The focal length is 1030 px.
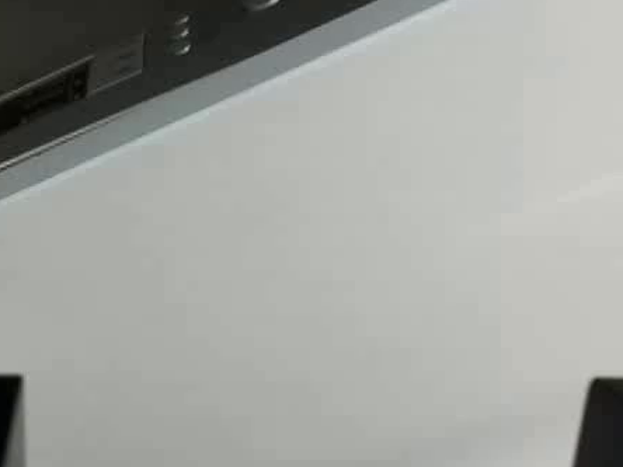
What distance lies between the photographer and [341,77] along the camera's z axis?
1.318 ft

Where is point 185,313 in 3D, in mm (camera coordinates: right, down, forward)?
(-53, 34, 435)

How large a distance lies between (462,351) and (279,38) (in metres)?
0.150

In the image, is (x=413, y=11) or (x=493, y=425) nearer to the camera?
(x=413, y=11)

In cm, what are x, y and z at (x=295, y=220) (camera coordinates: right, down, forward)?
(-0.7, -0.5, 42.1)

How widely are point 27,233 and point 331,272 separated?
127mm

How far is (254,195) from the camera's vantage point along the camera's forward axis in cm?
41.6

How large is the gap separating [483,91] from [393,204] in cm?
5.3

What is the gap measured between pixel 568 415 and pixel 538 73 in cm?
15.1

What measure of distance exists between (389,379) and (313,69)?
13.9 cm

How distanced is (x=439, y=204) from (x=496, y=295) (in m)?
0.047

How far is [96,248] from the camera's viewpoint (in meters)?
0.421

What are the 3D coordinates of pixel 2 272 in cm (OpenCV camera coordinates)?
(-13.0, 1.6, 42.2)

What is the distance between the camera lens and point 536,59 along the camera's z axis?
15.94 inches

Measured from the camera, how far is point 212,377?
449 millimetres

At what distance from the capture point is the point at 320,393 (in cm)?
45.5

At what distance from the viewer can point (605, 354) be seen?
0.454 meters

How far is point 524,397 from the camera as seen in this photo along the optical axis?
46.1 cm

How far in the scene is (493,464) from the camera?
474mm

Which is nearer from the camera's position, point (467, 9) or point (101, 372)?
point (467, 9)

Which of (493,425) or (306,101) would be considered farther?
(493,425)
